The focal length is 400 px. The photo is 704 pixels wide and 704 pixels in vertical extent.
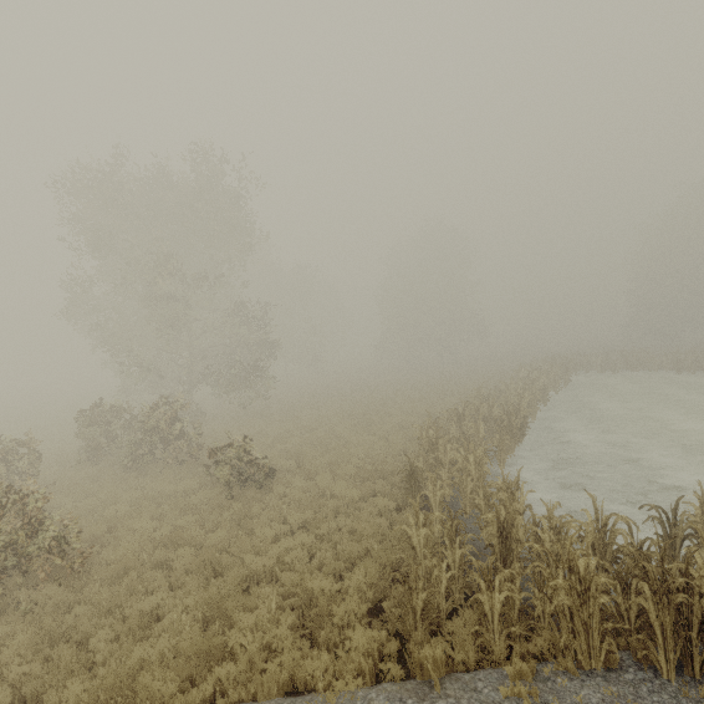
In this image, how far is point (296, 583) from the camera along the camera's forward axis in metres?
8.13

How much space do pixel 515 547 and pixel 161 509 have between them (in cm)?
978

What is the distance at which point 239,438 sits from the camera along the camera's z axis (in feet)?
43.6

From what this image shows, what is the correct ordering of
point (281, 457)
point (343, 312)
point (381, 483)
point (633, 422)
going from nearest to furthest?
point (381, 483)
point (281, 457)
point (633, 422)
point (343, 312)

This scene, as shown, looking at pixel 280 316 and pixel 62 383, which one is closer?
pixel 280 316

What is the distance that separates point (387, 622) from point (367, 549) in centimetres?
226

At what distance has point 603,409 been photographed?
2292 cm

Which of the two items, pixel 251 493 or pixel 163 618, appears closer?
pixel 163 618

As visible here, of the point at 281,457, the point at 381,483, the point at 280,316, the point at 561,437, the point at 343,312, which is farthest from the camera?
the point at 343,312

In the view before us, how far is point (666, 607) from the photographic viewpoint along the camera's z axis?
5220mm

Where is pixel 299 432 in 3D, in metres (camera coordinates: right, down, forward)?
(-2.70, 4.03, 19.99)

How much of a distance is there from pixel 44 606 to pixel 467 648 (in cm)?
817

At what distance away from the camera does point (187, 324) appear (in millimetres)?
24256

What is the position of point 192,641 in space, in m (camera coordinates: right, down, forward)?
(-2.54, 4.58, 6.30)

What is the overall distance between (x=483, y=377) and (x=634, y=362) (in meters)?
12.5

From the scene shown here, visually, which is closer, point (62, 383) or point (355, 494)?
point (355, 494)

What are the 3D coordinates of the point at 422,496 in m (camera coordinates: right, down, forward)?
(2.07, 4.32, 12.03)

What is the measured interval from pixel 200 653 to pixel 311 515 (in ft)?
17.0
